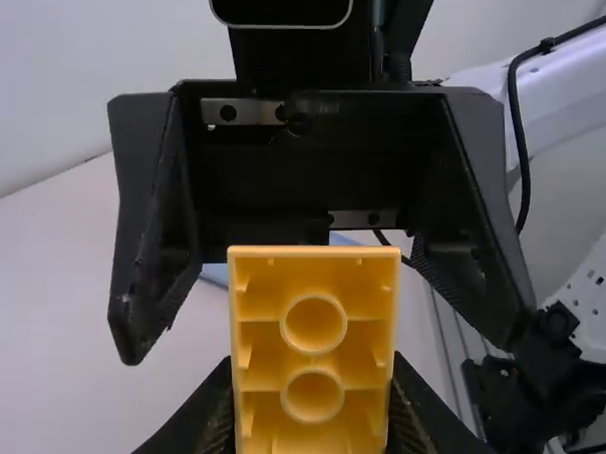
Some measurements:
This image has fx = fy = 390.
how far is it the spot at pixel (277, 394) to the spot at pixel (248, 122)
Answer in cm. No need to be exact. 10
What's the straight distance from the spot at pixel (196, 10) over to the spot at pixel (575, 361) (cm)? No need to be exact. 92
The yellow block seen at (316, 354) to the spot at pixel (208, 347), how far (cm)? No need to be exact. 41
